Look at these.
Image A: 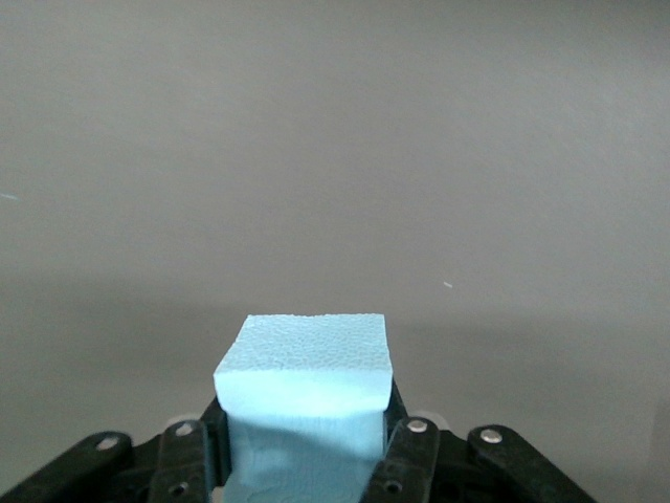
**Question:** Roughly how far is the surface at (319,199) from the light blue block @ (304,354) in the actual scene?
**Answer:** About 26.4 cm apart.

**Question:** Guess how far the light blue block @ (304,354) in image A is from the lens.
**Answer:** The camera is 13.5 cm from the light blue block @ (304,354) in image A.

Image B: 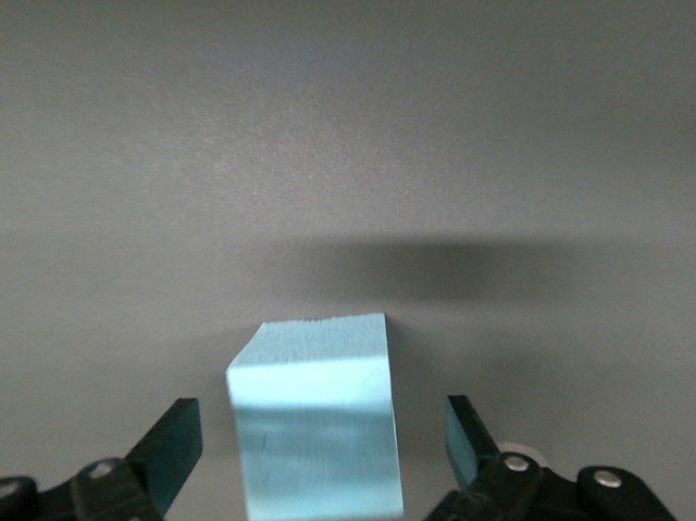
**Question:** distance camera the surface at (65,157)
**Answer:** Depth: 19.9 cm.

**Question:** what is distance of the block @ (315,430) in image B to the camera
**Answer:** It's about 14.6 cm away.

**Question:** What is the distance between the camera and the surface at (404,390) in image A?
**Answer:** I'd estimate 41.2 cm.

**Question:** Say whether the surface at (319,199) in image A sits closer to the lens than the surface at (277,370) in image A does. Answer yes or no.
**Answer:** no

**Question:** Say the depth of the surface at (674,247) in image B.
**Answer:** About 19.7 cm.

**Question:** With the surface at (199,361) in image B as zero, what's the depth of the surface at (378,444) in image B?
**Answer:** Depth difference is -6.4 cm.

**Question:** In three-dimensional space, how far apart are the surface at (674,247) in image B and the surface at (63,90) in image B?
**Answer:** ~29.6 cm

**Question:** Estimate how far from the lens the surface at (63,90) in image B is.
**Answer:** I'd say 19.5 cm.

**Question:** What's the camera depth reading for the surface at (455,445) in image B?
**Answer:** 13.6 cm or so.

